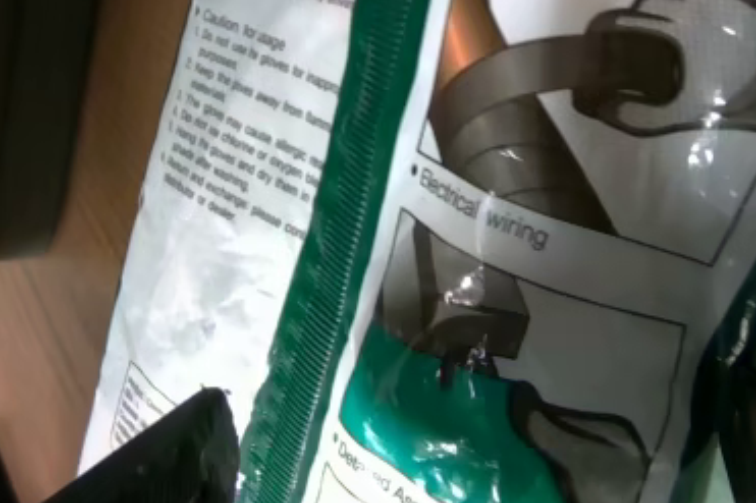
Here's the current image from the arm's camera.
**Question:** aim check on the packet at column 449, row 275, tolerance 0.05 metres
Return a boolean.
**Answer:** true

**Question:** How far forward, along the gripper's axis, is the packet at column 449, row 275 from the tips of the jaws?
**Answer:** 0.009 metres

